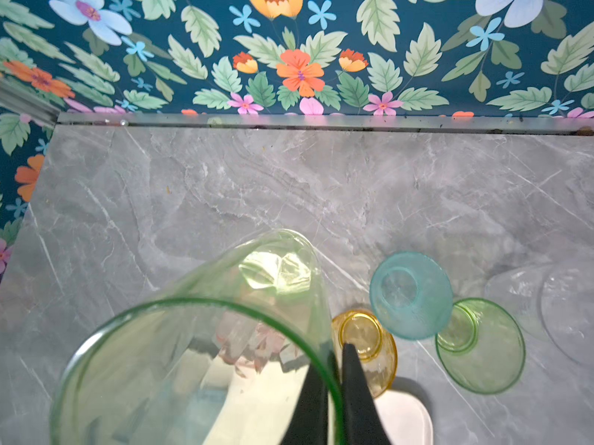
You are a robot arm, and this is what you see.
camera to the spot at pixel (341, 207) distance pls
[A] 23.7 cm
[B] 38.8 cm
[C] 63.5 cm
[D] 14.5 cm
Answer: B
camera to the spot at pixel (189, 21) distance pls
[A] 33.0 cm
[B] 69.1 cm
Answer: A
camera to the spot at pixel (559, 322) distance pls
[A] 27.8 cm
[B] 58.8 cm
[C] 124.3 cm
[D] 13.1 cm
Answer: A
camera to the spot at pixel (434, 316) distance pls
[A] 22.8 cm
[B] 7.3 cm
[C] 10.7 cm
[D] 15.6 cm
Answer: A
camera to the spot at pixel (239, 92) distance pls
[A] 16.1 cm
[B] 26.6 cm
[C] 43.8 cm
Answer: C
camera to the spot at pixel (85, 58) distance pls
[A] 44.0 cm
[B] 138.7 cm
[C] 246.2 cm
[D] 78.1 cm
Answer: A
